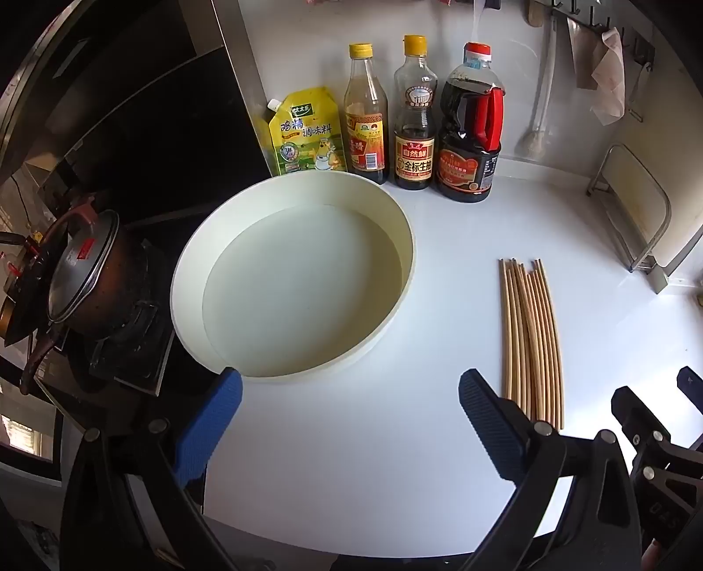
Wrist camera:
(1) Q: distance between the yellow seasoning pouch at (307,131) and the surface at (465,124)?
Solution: 0.263 m
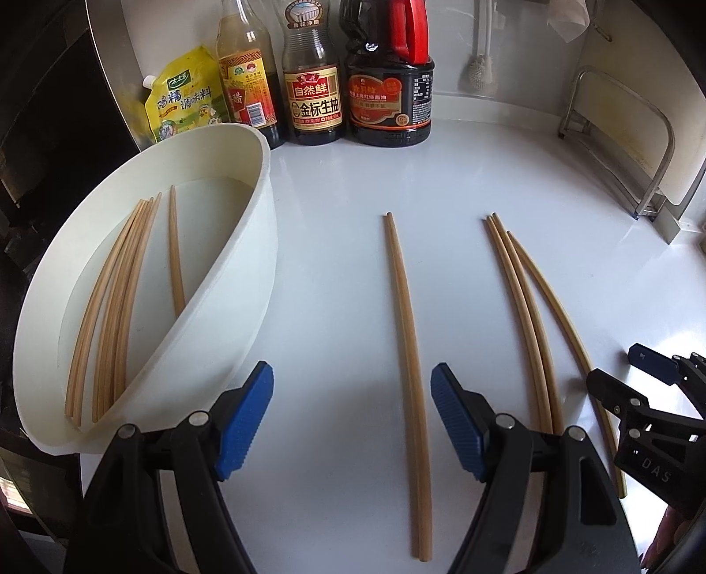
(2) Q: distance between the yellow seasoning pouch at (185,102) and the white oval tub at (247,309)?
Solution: 0.349 m
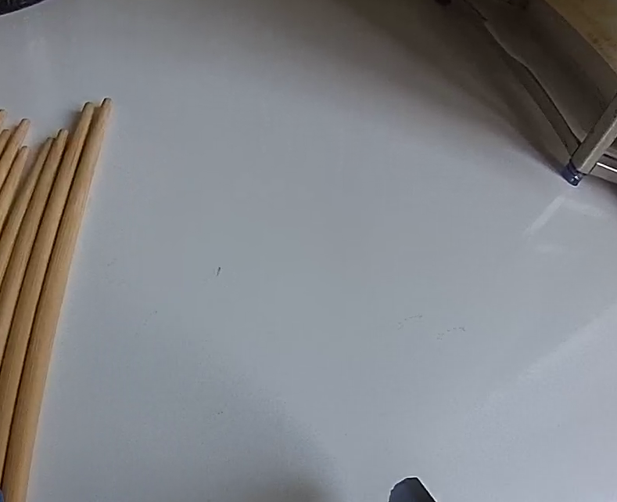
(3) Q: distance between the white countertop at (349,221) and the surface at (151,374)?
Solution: 0.093 m
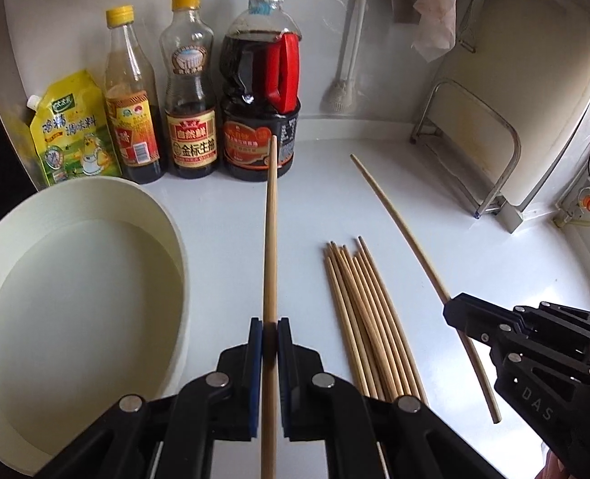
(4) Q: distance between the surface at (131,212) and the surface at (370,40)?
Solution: 0.421 m
